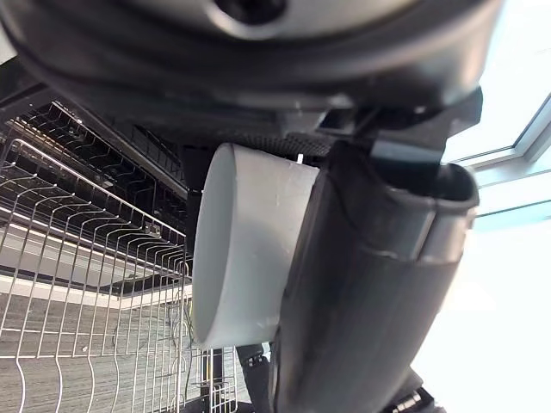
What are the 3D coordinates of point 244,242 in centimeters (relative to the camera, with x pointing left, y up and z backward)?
(1.3, -0.9, -8.3)

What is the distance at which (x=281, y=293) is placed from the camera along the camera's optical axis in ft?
0.282

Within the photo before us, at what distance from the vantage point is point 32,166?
297 millimetres

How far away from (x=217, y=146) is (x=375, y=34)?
0.079 meters

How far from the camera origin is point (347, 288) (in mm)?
52

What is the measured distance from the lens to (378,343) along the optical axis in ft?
0.181

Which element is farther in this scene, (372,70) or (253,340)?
(253,340)

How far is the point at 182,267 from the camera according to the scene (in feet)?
2.043

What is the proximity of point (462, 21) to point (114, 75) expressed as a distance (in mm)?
56

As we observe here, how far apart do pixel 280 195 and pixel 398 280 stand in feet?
0.163

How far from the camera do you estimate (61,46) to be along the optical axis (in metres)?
0.040

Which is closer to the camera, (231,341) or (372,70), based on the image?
(372,70)

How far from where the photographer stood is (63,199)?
0.345 metres

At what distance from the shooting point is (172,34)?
0.039 meters

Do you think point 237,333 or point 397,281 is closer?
point 397,281

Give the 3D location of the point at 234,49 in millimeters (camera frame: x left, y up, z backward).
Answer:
(8, 26, -41)

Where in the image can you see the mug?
(241, 246)
